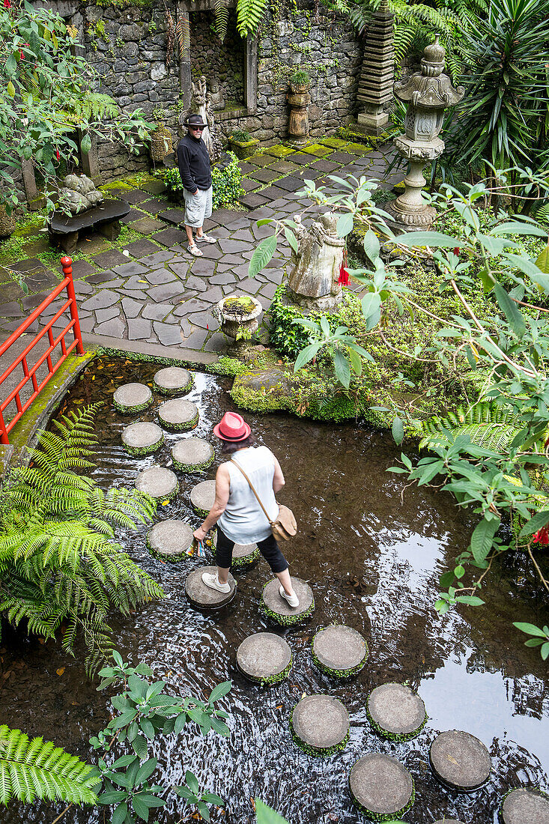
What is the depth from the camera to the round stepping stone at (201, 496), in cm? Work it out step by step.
Edges: (204, 481), (204, 518)
Physical size across the view ~ 31.9 cm
Apparent size = 518 - 481 = 37 px
Focal length ~ 640 px
Distance = focal length * physical size / apparent size = 640 * 31.9 / 37 = 551.8 cm
